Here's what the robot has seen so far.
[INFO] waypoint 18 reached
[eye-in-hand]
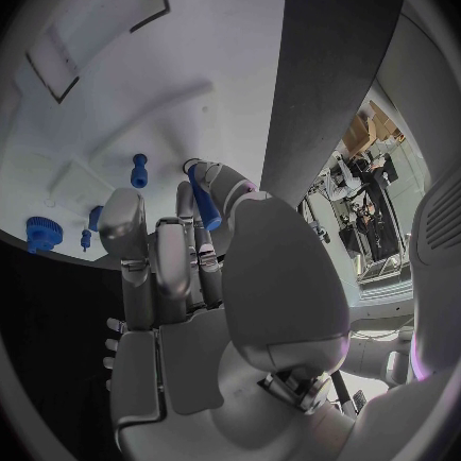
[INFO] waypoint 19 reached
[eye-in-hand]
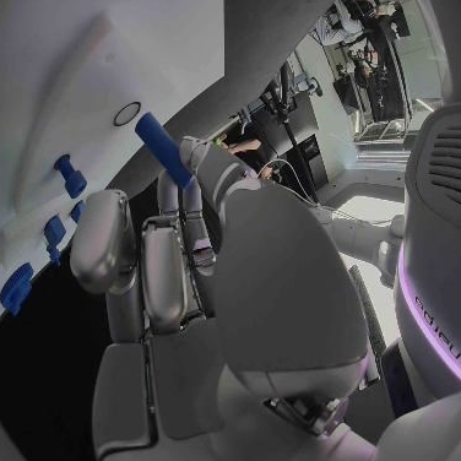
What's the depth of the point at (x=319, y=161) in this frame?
287.1 cm
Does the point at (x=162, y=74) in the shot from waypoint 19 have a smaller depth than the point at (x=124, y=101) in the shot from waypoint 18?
no
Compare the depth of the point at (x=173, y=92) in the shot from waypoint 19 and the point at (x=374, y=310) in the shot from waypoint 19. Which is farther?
the point at (x=374, y=310) in the shot from waypoint 19
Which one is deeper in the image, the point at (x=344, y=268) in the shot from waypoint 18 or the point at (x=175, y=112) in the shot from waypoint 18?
the point at (x=344, y=268) in the shot from waypoint 18
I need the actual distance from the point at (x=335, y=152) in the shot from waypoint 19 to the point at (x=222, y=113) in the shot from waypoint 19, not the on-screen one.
329.8 cm
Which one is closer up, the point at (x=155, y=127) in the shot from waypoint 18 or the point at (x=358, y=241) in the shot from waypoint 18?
the point at (x=155, y=127) in the shot from waypoint 18
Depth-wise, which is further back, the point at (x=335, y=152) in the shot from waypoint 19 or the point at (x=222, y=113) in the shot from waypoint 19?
the point at (x=335, y=152) in the shot from waypoint 19
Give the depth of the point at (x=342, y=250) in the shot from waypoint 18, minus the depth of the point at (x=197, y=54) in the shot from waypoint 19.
243.2 cm
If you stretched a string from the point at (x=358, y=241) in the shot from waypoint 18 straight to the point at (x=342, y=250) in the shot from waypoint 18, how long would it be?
42.8 cm
